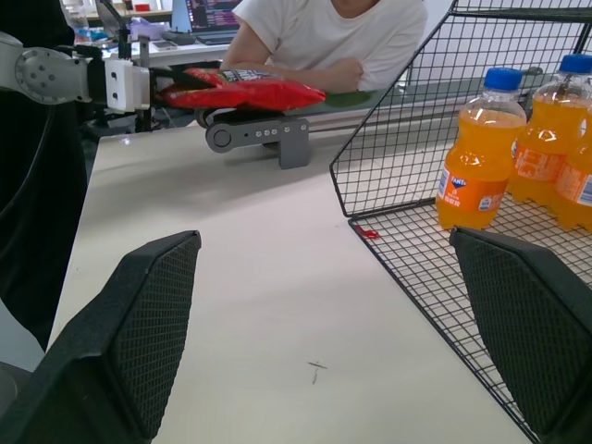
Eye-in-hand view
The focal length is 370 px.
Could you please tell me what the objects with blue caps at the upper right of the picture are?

Bottles of orange drink

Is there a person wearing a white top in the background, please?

Yes, a person in a white top is in the background.

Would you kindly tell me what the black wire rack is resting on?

The black wire rack is resting on the white tabletop.

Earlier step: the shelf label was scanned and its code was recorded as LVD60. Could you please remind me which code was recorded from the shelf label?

The code recorded from the shelf label was LVD60.

For this image, determine the depth of the bag seen at (244, 91). Use a full sentence.

Along the camera's viewing axis, the bag seen at (244, 91) is 443 millimeters out.

